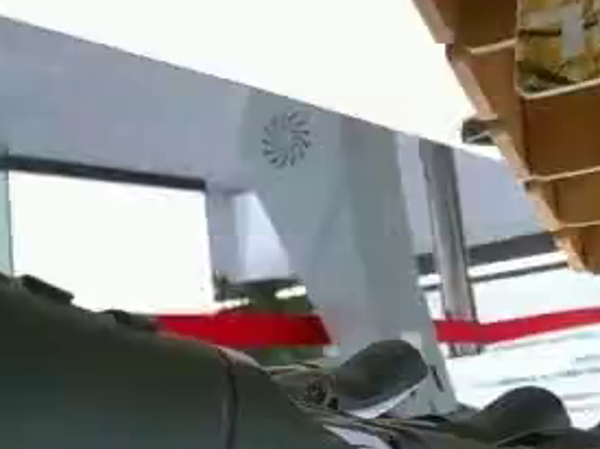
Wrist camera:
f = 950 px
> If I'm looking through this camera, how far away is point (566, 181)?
229 millimetres
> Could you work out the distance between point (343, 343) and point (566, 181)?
1284 millimetres
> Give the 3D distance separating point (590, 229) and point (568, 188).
24 millimetres
